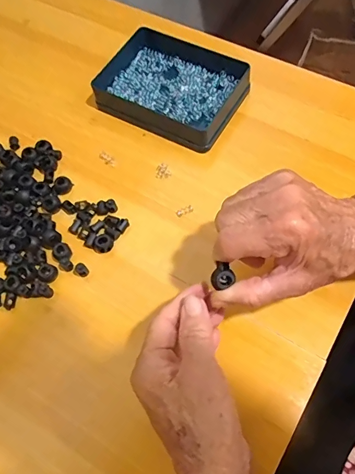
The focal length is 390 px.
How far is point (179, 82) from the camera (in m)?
0.429
